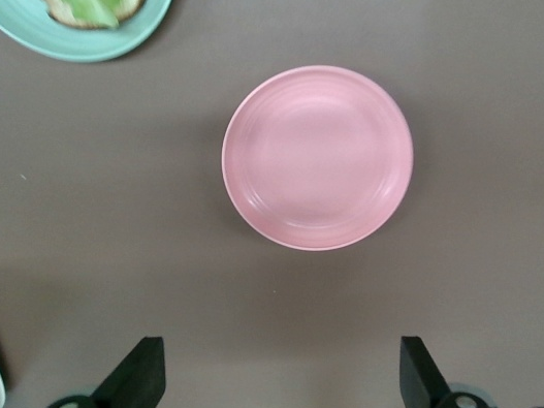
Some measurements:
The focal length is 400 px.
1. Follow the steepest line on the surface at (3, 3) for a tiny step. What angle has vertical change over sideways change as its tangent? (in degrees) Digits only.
27
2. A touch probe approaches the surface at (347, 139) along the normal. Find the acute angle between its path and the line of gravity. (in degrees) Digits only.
2
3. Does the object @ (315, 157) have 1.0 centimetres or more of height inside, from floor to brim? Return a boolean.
true
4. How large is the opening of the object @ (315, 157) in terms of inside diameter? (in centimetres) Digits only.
18.4
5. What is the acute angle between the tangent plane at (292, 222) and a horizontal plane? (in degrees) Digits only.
24
